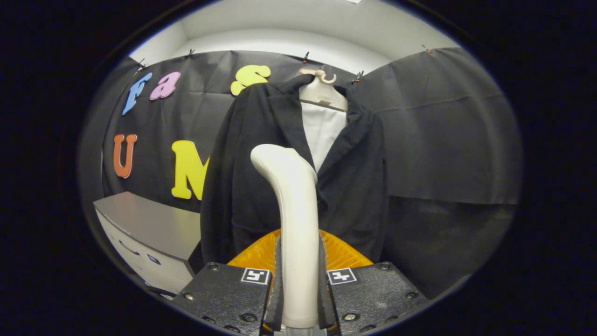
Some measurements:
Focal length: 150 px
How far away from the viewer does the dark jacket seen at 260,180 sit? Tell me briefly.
The dark jacket seen at 260,180 sits about 0.256 metres away.

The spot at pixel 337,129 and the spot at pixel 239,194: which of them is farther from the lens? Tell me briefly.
The spot at pixel 337,129, I'd say.

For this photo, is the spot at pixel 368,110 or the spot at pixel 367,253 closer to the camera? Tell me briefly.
The spot at pixel 367,253 is in front.

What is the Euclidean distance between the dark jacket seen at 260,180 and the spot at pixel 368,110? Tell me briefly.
Approximately 0.346 metres.

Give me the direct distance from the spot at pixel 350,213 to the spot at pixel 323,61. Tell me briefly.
Somewhere around 0.960 metres.

